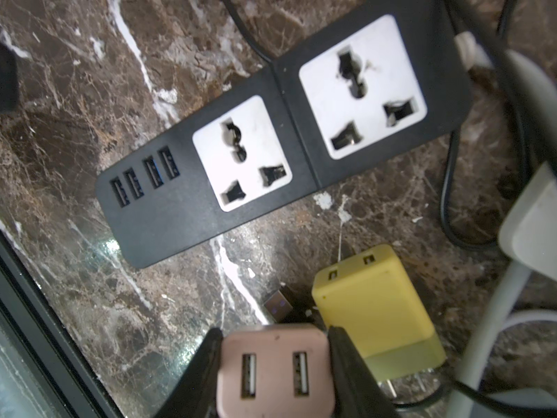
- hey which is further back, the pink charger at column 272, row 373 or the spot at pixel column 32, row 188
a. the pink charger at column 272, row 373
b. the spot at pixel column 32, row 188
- b
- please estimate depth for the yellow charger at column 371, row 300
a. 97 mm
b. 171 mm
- a
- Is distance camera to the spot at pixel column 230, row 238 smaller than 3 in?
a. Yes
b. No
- b
